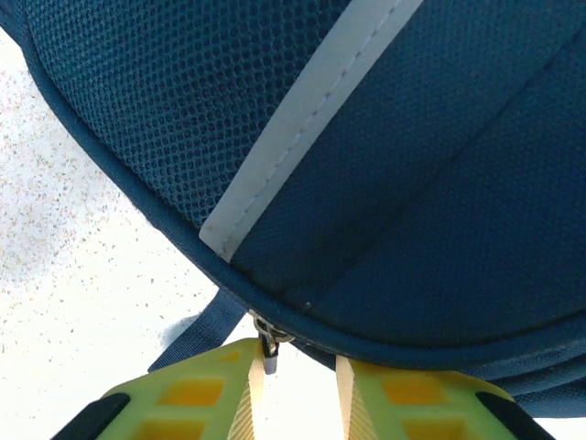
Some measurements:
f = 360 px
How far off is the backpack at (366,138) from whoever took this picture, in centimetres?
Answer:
Close to 6cm.
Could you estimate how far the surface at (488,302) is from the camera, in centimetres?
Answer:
Maybe 6cm.
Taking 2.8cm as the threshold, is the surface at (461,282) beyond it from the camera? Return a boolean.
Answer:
true
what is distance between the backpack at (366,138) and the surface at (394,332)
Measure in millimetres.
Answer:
Estimated: 37mm.
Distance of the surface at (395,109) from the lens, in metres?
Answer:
Approximately 0.06m.
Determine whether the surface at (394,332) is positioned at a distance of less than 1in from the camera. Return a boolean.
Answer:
false
